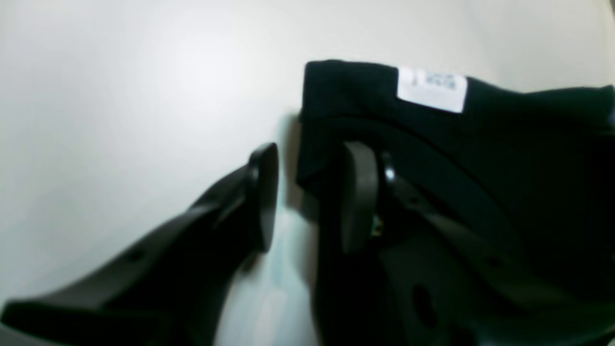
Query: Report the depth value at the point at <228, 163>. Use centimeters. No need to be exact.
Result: 11 cm
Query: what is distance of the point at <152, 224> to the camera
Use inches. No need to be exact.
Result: 4 in
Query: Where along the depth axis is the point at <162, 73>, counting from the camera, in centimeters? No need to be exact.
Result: 11 cm
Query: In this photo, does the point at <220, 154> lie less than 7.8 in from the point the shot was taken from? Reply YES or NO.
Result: YES
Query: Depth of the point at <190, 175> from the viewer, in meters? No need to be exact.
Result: 0.11 m
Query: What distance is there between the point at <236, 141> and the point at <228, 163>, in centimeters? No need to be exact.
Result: 1 cm
